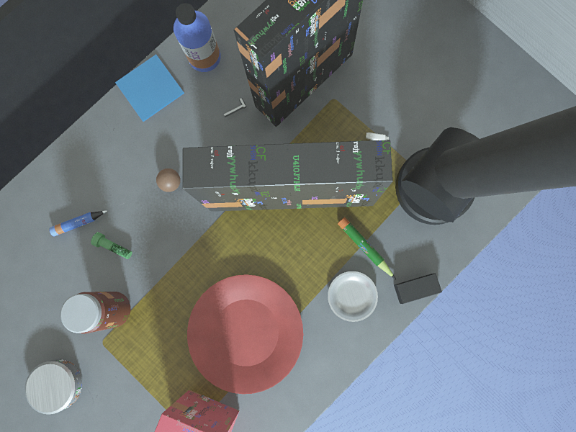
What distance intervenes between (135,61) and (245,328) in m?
0.727

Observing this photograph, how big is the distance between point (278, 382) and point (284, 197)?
30.9 cm

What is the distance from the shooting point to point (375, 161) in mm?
685

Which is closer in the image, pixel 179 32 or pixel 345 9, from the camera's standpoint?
pixel 345 9

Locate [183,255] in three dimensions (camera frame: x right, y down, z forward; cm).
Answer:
(-18.4, 7.1, 88.5)

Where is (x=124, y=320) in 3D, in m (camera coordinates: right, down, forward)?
(-0.279, 0.180, 0.858)

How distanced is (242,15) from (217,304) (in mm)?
541

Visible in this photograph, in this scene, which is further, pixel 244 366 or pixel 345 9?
pixel 244 366

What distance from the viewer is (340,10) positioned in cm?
71.3

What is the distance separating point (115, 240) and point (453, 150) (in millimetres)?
589

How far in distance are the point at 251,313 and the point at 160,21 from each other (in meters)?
0.727

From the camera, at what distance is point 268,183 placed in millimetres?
686

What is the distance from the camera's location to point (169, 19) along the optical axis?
1.180m

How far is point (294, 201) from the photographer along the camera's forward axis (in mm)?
814

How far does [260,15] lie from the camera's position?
0.647 meters

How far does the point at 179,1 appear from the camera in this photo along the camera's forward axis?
1159 millimetres

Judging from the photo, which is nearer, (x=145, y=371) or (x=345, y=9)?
(x=345, y=9)

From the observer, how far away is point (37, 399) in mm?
825

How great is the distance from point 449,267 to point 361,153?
0.308 meters

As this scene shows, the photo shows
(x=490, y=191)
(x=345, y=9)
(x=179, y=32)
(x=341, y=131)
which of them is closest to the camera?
(x=490, y=191)

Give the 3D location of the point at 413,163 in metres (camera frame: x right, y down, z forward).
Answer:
(0.215, -0.091, 0.858)

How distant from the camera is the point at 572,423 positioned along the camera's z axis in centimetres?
168.8

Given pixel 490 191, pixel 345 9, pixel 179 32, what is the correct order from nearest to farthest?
pixel 490 191 → pixel 345 9 → pixel 179 32
